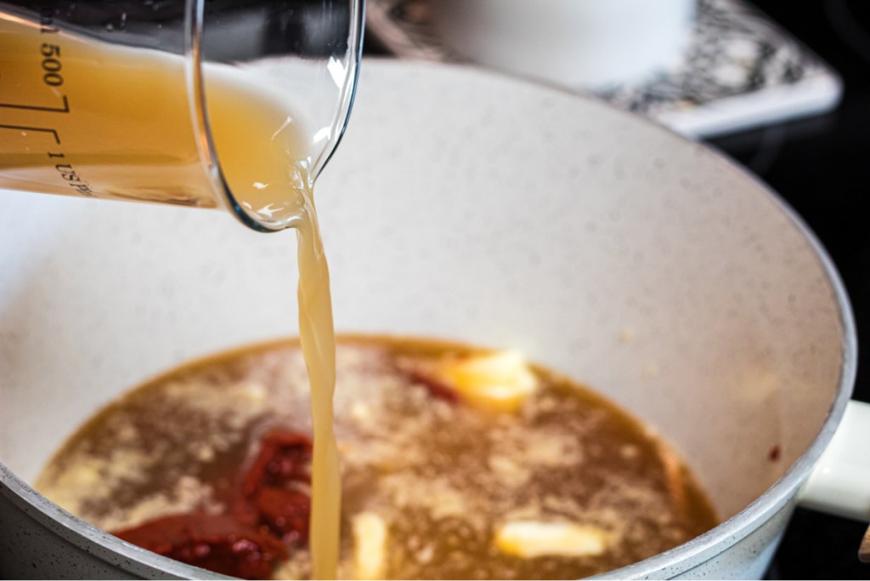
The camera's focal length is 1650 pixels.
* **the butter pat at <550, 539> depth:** 50.3 centimetres
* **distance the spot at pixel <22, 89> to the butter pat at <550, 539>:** 21.3 centimetres
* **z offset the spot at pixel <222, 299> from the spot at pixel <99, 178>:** 17.5 centimetres
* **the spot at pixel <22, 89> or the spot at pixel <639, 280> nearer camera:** The spot at pixel <22, 89>
